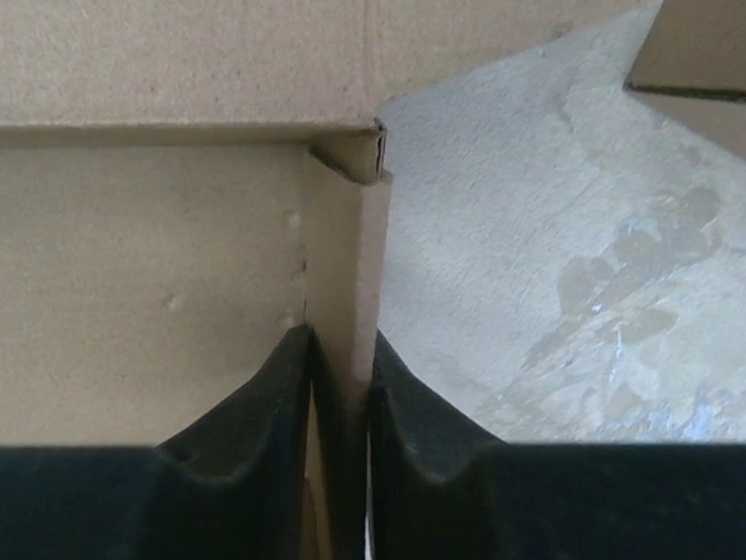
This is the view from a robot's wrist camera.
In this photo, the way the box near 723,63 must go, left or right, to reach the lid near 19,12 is left.
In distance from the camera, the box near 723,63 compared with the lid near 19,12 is farther.
